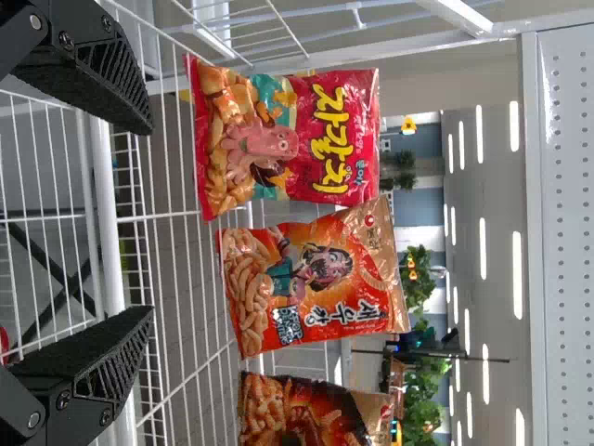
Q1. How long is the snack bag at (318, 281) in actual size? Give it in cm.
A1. 20.6 centimeters.

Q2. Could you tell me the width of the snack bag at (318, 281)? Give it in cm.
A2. 14.7 centimeters.

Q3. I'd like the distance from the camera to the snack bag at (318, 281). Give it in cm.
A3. 42.2 centimeters.

